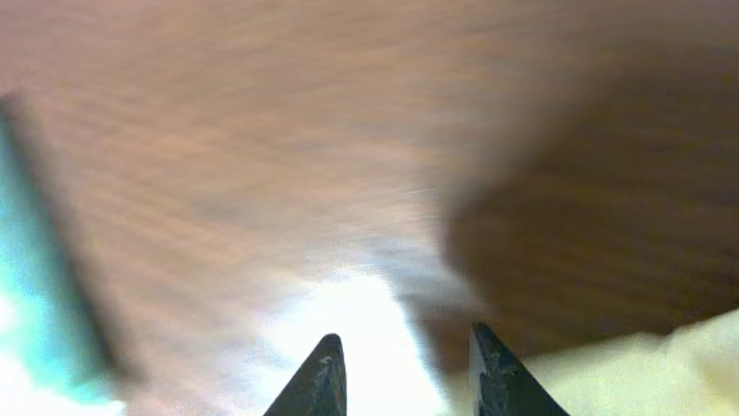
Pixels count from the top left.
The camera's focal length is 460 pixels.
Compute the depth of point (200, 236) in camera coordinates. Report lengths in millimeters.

158 millimeters.

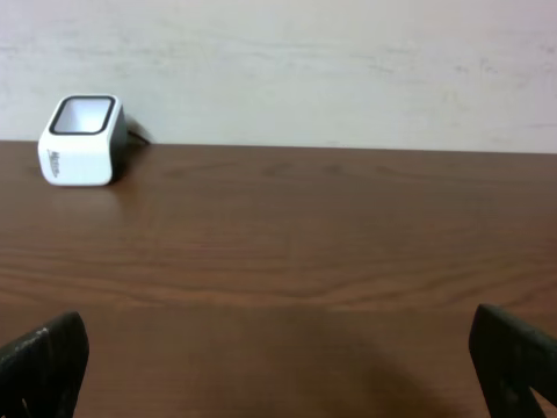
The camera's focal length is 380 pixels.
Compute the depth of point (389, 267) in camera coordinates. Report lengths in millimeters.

370 millimeters.

